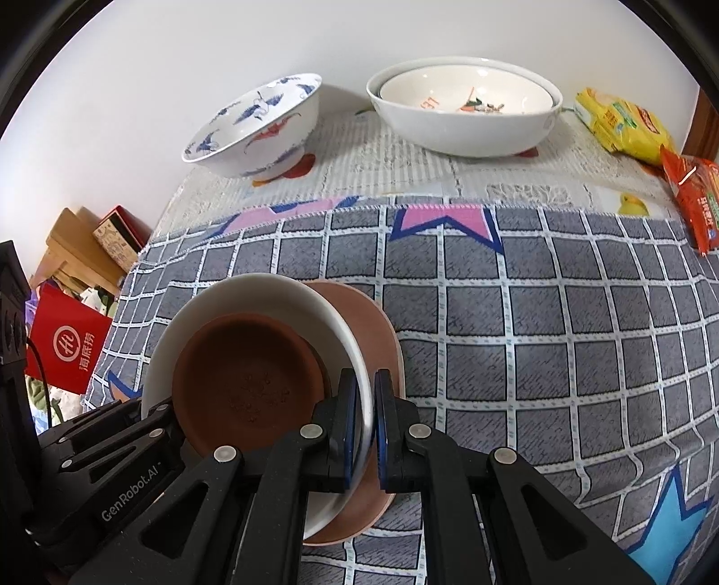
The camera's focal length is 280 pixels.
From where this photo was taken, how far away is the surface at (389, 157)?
24.8 cm, roughly.
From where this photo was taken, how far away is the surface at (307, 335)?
12.7 cm, roughly.
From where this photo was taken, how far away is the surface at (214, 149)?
27.6 cm, roughly.
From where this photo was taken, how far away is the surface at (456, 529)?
4.1 cm, roughly.
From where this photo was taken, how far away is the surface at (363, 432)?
8.6 cm, roughly.
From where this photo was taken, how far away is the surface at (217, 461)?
6.0 cm, roughly.
